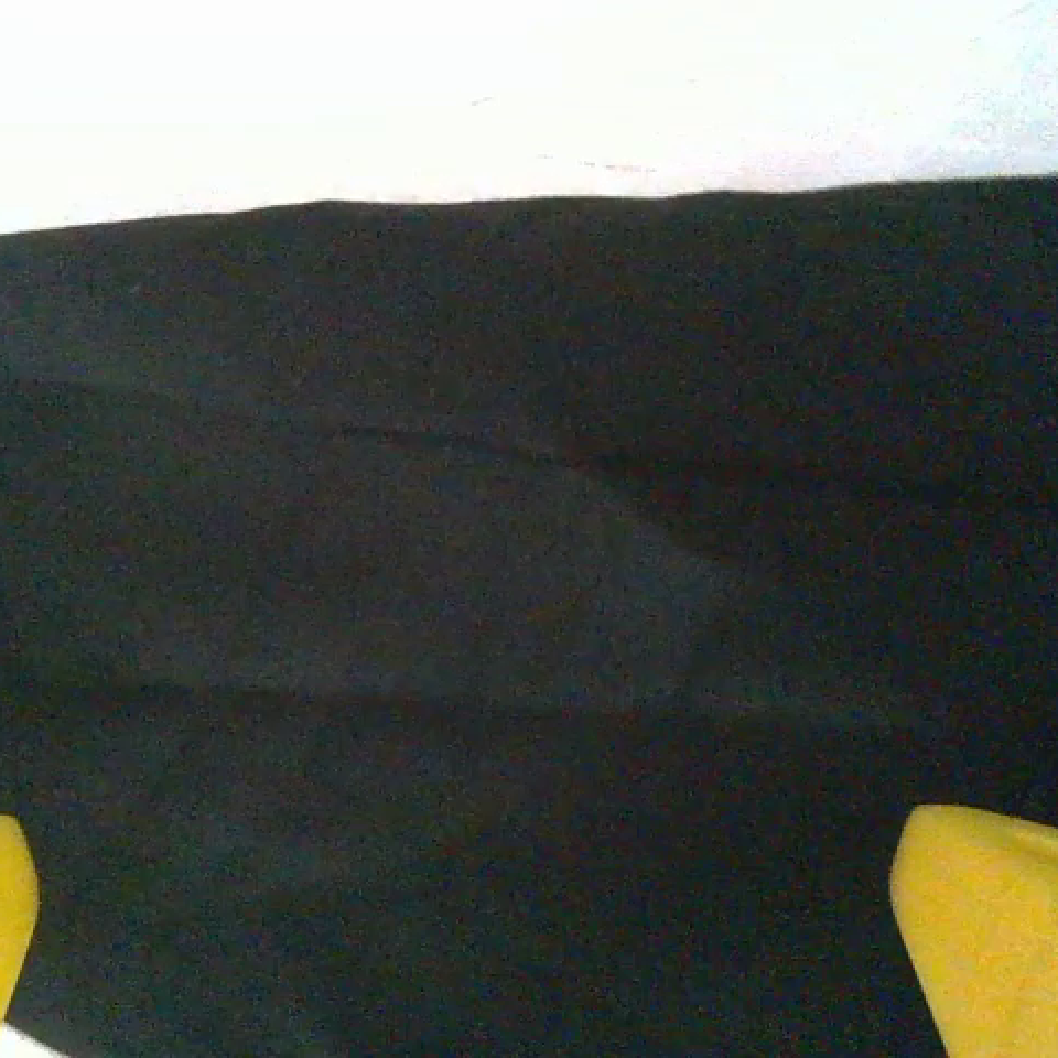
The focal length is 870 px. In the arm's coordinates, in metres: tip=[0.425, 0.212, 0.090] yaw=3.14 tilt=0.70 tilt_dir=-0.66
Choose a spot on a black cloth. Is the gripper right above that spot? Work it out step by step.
Black cloth: at (463, 622)
Going straight down, the gripper lands at: (686, 710)
Offset right in the picture ≈ -0.045 m
Offset up in the picture ≈ 0.012 m
Picture right, in the arm's axes = (cos(yaw), sin(yaw)) = (cos(3.14), sin(3.14)) = (-1.000, 0.002)
Picture up, in the arm's axes = (-sin(yaw), cos(yaw)) = (-0.002, -1.000)
Move = offset right × picture right + offset up × picture up = -0.045 × (-1.000, 0.002) + 0.012 × (-0.002, -1.000) = (0.045, -0.012) m
New position = tip + move = (0.425, 0.212) + (0.045, -0.012) = (0.470, 0.200) m
Distance to move = √(0.045² + (-0.012)²) = 0.047 m
Lined up (within 0.02 m)? 0.047 ≥ 0.02, so no
